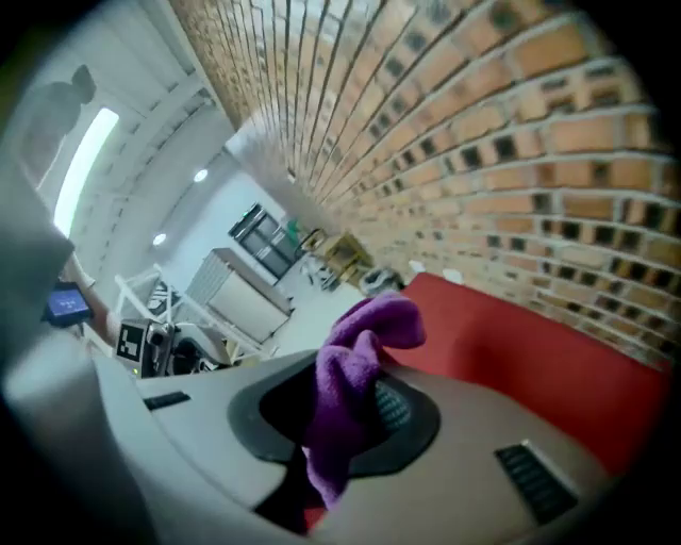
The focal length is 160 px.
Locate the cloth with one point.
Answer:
(356, 367)

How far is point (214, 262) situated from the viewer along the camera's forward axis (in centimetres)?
223.9

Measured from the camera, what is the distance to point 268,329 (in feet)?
8.372

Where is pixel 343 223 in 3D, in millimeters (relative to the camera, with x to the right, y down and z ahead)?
(37, -420, 1417)

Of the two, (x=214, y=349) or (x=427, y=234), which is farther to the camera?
(x=427, y=234)

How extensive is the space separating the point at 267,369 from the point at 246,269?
3226 millimetres

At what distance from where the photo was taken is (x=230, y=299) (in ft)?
7.690

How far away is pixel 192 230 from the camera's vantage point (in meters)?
3.681

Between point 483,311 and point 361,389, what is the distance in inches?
8.68

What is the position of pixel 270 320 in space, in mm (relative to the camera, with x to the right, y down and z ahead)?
(-1167, 885, 2549)

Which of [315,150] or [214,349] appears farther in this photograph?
[315,150]

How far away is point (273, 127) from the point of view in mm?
775

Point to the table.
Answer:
[500, 320]

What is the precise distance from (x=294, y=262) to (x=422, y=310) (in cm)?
504.2

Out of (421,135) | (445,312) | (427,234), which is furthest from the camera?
(427,234)

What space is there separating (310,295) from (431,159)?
8.790 ft

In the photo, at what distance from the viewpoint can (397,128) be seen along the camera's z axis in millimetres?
324

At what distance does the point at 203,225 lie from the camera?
376.7 cm

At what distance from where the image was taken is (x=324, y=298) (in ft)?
7.778
